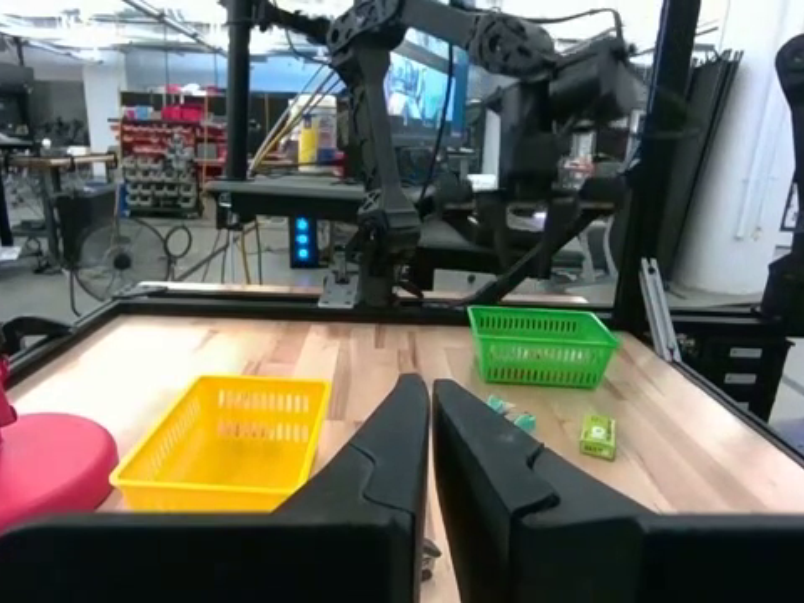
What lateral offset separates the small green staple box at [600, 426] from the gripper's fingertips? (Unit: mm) right: 189 millimetres
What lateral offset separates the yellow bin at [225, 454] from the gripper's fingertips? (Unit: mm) left: 135 millimetres
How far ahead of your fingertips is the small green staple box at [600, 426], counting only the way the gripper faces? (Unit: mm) ~329 millimetres
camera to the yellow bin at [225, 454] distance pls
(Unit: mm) ~433 millimetres
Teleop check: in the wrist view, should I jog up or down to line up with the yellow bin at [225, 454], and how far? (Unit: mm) down: 204 millimetres
